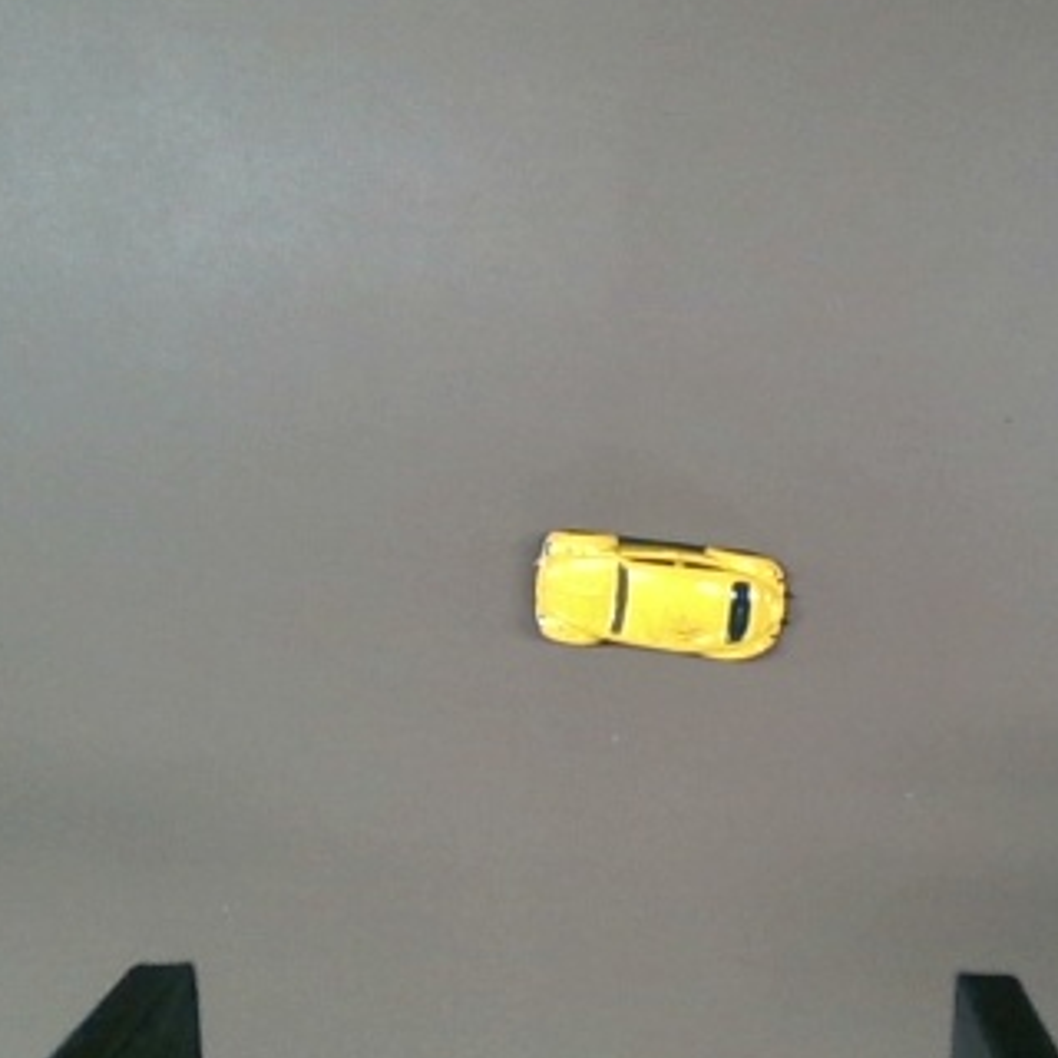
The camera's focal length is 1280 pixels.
The width of the yellow beetle car is 4.2 centimetres.
In camera coordinates, the yellow beetle car has a depth of 52.5 centimetres.
